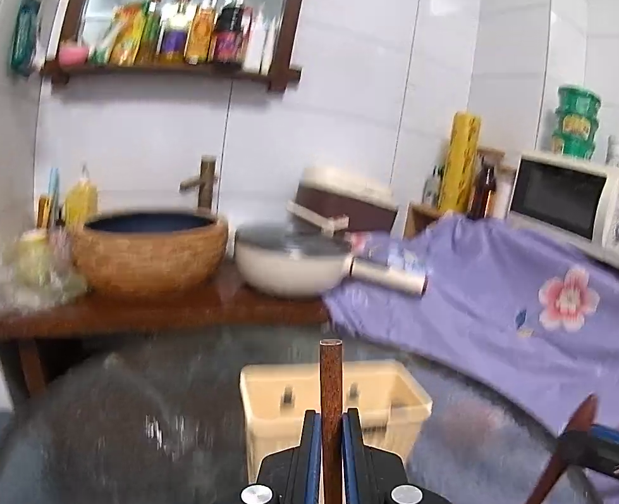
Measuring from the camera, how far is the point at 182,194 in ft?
3.720

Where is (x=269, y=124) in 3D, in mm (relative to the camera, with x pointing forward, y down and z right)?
(1172, -403, -129)

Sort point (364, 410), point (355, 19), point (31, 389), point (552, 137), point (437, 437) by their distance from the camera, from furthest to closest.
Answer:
point (355, 19) > point (552, 137) > point (31, 389) > point (437, 437) > point (364, 410)

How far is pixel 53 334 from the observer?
0.655m

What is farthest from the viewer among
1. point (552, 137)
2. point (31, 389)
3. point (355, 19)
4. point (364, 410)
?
point (355, 19)

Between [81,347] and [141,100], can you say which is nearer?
[81,347]

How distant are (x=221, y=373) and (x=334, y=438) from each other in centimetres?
49.9

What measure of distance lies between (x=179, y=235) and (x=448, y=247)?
779mm

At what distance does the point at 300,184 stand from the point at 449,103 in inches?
28.06

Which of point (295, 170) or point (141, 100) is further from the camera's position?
point (295, 170)

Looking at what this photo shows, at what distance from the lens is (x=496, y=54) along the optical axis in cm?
122.3

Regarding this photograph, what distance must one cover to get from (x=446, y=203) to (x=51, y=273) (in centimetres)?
118.8

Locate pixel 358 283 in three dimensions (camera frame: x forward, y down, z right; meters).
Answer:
(0.915, 0.074, 0.115)

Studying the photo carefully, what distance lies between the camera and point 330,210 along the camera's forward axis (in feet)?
3.417

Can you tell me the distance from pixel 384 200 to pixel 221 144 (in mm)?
518

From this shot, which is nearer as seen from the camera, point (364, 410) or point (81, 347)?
point (364, 410)

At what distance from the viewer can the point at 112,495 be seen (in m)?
0.304

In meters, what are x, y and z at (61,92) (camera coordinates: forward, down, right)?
(0.912, -0.505, -0.729)

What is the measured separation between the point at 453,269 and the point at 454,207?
317mm

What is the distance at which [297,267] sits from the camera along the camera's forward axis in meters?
0.832

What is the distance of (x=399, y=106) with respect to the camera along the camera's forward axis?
1.300m

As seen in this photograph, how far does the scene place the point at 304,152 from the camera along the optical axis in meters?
1.236

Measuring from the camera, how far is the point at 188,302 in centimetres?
79.6
